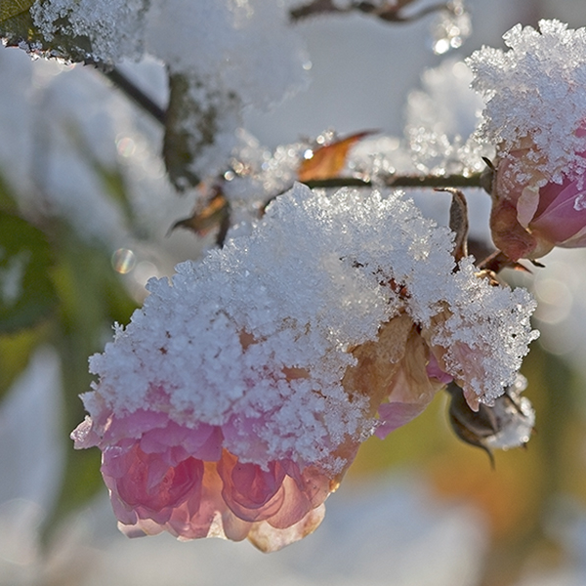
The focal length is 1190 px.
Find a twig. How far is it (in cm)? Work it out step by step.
Pixel: (401, 182)
Endpoints: (304, 182), (480, 180)
Apparent span = sqrt((480 - 304)^2 + (182 - 180)^2) = 176 px
True span ≈ 3.1 cm
Depth = focal length * true span / apparent span = 1190 * 3.1 / 176 = 21.0 cm
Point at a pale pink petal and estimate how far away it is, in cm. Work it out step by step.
Pixel: (284, 535)
Endpoints: (251, 542), (323, 518)
Apparent span = sqrt((323 - 251)^2 + (542 - 518)^2) = 76 px
True span ≈ 1.2 cm
Depth = focal length * true span / apparent span = 1190 * 1.2 / 76 = 18.8 cm
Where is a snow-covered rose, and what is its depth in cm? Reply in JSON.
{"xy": [573, 144], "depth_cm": 18.2}
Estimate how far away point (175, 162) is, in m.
0.233
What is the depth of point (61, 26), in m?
0.192
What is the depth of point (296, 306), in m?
0.175
